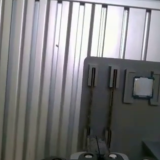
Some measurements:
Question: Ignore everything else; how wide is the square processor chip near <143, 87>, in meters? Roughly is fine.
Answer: About 0.03 m.

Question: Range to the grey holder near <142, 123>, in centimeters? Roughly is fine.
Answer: About 35 cm.

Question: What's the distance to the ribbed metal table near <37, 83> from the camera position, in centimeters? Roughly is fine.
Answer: About 35 cm.

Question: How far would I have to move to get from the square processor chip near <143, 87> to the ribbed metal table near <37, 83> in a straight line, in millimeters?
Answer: About 185 mm.

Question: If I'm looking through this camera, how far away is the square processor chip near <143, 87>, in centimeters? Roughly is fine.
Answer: About 34 cm.

